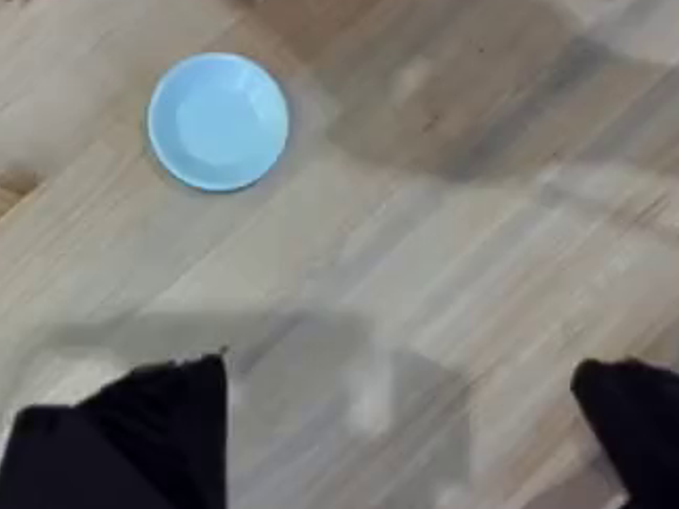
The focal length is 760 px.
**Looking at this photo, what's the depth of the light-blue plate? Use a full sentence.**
The camera is separated from the light-blue plate by 43.5 centimeters.

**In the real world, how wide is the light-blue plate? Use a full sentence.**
Edge to edge, the light-blue plate spans 8.0 centimeters.

